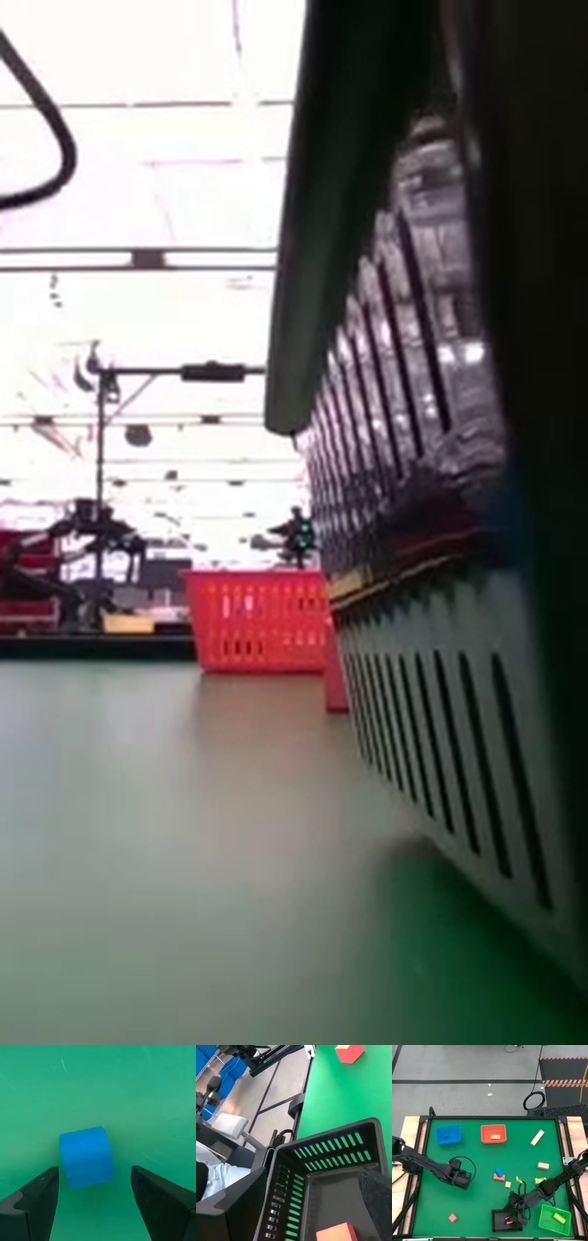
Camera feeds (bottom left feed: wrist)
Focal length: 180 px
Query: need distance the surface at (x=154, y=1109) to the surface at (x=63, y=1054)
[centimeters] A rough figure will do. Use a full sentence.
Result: A straight line from the surface at (x=154, y=1109) to the surface at (x=63, y=1054) would be 8 cm long.
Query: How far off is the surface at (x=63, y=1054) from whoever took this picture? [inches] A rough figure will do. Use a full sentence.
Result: Seen from the camera, the surface at (x=63, y=1054) lies at a depth of 5 in.
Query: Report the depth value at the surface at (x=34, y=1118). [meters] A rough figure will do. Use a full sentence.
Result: The surface at (x=34, y=1118) lies at roughly 0.12 m from the camera.
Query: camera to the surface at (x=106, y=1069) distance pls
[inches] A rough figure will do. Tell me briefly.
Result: The surface at (x=106, y=1069) sits 5 in from the camera.
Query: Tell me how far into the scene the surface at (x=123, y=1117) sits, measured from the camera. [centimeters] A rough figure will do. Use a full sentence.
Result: Looking through the camera, the surface at (x=123, y=1117) is about 13 cm away.
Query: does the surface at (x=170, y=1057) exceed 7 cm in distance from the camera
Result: yes
